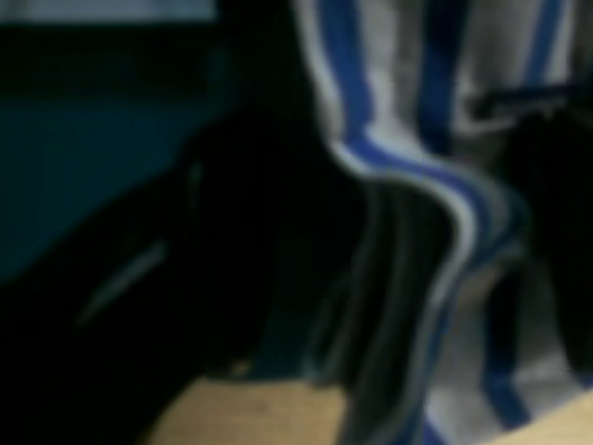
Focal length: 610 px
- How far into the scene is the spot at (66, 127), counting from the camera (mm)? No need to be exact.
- approx. 125 mm
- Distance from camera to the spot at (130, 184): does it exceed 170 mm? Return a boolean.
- false
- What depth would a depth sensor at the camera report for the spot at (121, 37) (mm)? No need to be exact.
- approx. 119 mm
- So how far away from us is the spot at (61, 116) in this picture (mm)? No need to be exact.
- approx. 124 mm
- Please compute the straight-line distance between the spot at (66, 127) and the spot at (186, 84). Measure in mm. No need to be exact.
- approx. 23 mm
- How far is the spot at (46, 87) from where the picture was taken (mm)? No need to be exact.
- approx. 122 mm
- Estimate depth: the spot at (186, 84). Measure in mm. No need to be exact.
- approx. 122 mm
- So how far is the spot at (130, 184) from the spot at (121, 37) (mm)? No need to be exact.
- approx. 28 mm
